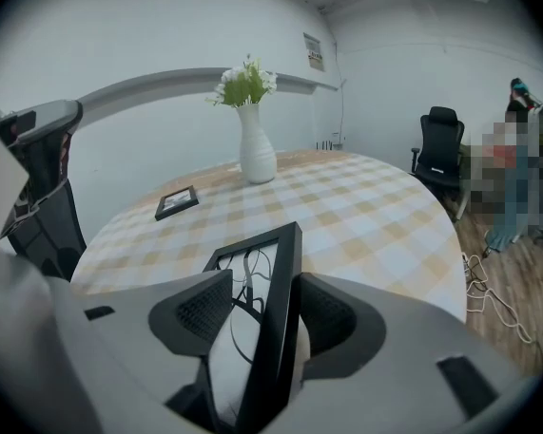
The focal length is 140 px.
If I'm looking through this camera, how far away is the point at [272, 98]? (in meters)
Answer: Estimated at 1.335 m.
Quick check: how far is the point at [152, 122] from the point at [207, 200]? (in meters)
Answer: The distance is about 1.076 m.
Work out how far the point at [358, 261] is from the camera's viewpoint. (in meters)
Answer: Around 0.145 m.
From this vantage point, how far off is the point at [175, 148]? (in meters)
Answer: Approximately 0.957 m.
